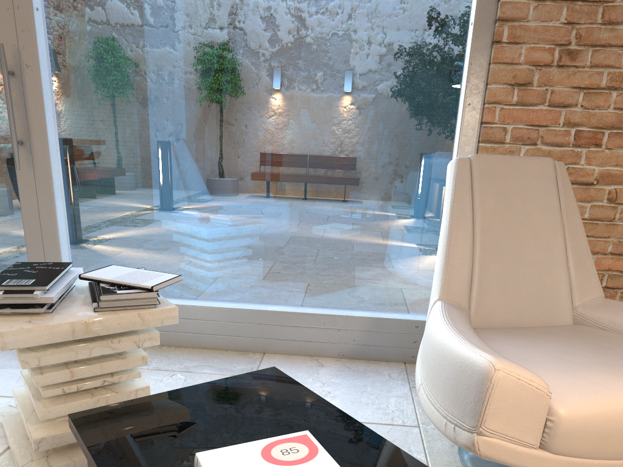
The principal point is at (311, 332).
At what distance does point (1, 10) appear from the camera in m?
2.23

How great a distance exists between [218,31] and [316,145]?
0.62 meters

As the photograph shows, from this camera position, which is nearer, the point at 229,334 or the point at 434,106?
the point at 434,106

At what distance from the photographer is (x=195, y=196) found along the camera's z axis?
2488mm

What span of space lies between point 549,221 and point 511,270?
0.78 feet

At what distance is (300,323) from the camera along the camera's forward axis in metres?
2.59

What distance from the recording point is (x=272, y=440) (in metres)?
1.13

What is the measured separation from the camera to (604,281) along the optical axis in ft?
7.80

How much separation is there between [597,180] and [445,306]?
3.46 ft

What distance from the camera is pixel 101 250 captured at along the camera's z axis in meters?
2.61

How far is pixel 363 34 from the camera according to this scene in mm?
2215

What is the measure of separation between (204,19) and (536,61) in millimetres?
1377

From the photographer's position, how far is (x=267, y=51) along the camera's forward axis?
7.42 feet

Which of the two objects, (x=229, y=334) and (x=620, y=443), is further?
(x=229, y=334)

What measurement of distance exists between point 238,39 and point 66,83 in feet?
2.62

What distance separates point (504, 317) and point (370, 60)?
123cm

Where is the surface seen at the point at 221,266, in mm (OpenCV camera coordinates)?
(-438, -324, 2589)

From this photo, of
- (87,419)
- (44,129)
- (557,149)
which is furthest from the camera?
(44,129)

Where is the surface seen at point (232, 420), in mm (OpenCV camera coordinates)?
(-195, 218, 1314)

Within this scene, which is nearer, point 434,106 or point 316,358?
point 434,106

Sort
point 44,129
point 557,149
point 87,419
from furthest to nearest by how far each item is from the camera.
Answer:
point 44,129
point 557,149
point 87,419

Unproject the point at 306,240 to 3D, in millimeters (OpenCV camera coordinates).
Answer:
(-22, -436, 2517)

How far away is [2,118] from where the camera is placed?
2.44 meters
